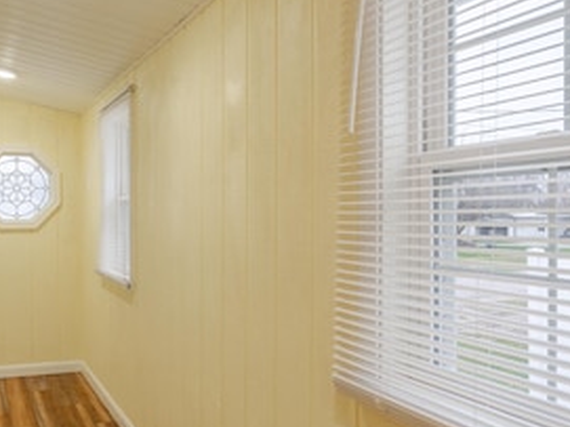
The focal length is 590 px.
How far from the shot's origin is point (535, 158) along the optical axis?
3.48ft

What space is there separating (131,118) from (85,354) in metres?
2.29

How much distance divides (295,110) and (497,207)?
0.78 metres

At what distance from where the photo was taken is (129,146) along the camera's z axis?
346 cm

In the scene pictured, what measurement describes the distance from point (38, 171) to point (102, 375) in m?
1.81

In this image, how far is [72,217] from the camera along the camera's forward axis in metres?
4.83

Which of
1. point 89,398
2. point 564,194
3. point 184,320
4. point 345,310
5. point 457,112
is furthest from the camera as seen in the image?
point 89,398

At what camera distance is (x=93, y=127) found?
173 inches

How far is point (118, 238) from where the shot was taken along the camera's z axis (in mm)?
3829

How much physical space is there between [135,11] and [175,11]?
0.19m

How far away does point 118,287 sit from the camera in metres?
3.70

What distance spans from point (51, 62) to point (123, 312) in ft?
5.22

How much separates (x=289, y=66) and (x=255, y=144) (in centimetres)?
31

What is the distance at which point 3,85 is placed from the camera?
164 inches

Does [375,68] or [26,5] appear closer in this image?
[375,68]

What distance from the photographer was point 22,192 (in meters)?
4.67

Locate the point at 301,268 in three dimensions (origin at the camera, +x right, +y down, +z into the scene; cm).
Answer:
(4, 16, 171)

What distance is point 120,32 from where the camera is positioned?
109 inches

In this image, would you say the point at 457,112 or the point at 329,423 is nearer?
the point at 457,112

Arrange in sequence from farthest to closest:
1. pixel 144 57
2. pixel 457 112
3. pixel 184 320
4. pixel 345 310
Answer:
pixel 144 57, pixel 184 320, pixel 345 310, pixel 457 112

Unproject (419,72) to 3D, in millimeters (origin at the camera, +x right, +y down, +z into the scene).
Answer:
(283, -304, 1303)

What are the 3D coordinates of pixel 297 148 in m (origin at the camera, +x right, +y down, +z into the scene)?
(0.03, -0.19, 1.73)

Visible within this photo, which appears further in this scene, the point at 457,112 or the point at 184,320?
the point at 184,320
